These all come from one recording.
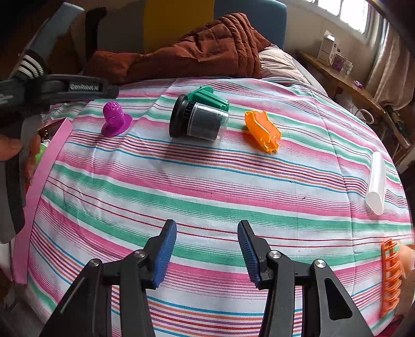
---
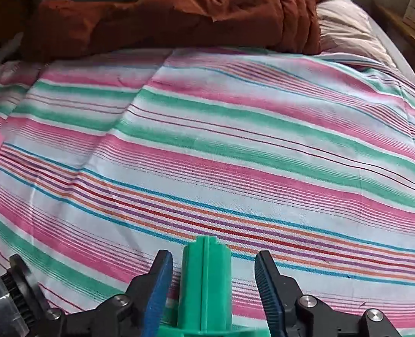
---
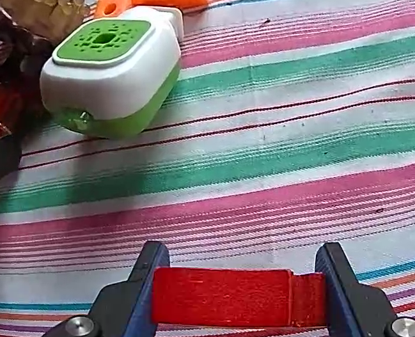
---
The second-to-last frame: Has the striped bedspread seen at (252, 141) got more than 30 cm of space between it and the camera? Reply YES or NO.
NO.
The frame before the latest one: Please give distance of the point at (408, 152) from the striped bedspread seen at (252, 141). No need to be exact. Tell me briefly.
That's roughly 19 cm.
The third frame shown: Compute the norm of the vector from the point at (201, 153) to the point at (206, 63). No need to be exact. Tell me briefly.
About 5 cm, straight-line.
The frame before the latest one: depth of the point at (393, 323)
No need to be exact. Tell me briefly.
11 cm from the camera.
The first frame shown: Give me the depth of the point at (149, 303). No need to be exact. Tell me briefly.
I'd say 10 cm.
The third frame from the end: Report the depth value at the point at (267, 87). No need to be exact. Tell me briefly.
Estimated at 29 cm.
